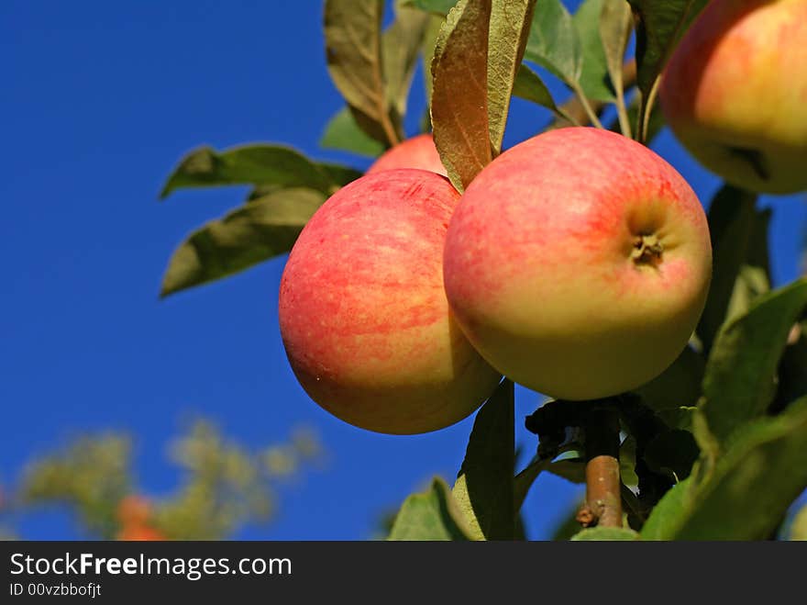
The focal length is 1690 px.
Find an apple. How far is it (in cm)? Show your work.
Pixel: (579, 263)
Edge pixels: (560, 128), (595, 397)
Apparent size = sqrt((595 - 560)**2 + (397 - 128)**2) = 271 px
Real size ~ 6.3 cm
Distance from the camera = focal length * real size / apparent size = 1690 * 6.3 / 271 = 39.3 cm
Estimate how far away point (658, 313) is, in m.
0.391
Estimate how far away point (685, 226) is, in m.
0.403
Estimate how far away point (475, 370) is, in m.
0.428
